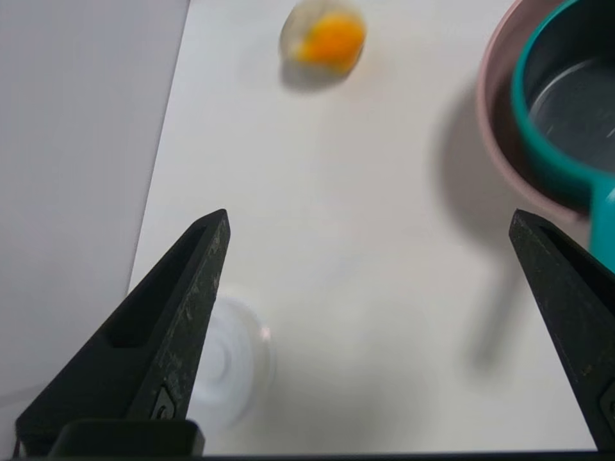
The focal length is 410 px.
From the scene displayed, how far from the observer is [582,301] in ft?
0.284

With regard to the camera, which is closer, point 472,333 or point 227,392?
point 472,333

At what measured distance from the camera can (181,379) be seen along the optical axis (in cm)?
9.0

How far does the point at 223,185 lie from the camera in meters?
0.376

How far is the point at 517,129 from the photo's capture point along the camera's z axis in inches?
8.84

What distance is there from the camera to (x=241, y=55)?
0.375 meters

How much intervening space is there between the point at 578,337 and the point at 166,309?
9.1 cm

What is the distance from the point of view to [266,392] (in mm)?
351

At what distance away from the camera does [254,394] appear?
33.0cm

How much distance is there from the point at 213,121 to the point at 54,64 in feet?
0.404

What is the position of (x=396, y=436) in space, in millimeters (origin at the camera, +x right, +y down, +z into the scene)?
(67, 154, 301)

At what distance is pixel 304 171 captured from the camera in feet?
1.123

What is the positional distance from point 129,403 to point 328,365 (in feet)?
0.908

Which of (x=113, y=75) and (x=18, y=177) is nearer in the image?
(x=18, y=177)

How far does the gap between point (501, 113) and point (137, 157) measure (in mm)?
318

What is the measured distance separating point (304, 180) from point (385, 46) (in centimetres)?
12.2

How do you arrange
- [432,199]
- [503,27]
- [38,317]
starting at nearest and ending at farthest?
[503,27] < [432,199] < [38,317]

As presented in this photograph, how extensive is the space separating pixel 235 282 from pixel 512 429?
24.2 centimetres

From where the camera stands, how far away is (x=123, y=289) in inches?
16.31

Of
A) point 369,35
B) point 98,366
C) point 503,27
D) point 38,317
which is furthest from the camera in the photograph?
point 38,317

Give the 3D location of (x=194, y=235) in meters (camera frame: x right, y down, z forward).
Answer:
(-0.030, 0.001, 0.113)

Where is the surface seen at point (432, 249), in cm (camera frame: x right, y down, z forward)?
(9.2, 1.4, 29.7)

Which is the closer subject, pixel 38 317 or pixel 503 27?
pixel 503 27
